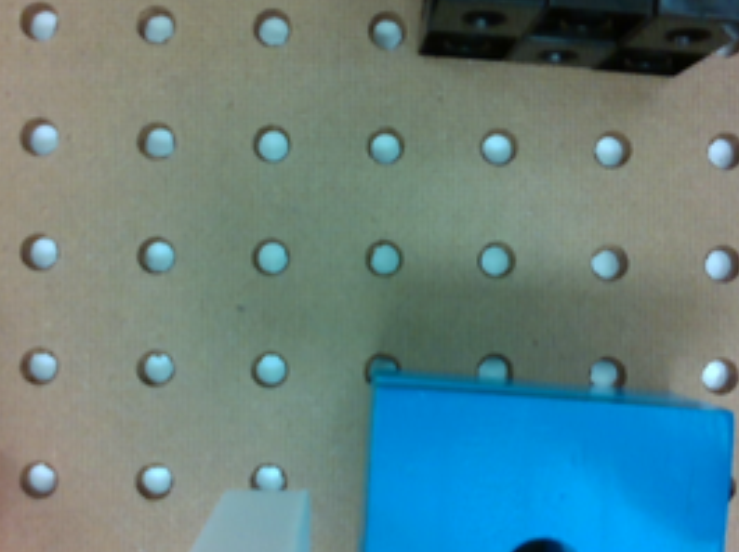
### From this vantage point, how far off is point (299,439)?
19.1 centimeters

### Measure point (132,358) to point (90,269), straight line.
2.2 centimeters

### 10 centimeters — is point (296,51) closer than that to the camera? (Y/N)
N

### Find the depth of point (132,358).
18.9 centimeters

### How far away from the viewer does point (614,274) sit?
19.6 centimeters

### What's the range from the camera to point (154,9)?
19.1 centimeters

### Checking: how far is point (308,338) from my camera right now?
19.1 centimeters

